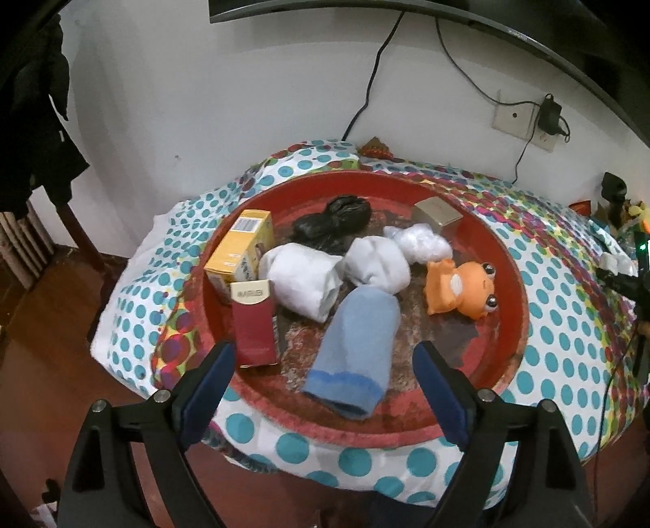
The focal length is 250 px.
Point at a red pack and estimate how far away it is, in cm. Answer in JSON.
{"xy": [253, 321], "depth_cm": 17.0}
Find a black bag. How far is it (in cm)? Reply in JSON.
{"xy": [332, 221], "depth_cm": 27.3}
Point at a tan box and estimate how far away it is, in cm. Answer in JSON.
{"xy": [437, 210], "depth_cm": 25.7}
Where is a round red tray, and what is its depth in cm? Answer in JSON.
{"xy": [511, 284], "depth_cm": 20.7}
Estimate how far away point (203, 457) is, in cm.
57.4
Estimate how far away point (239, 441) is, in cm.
15.1
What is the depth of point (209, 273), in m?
0.19
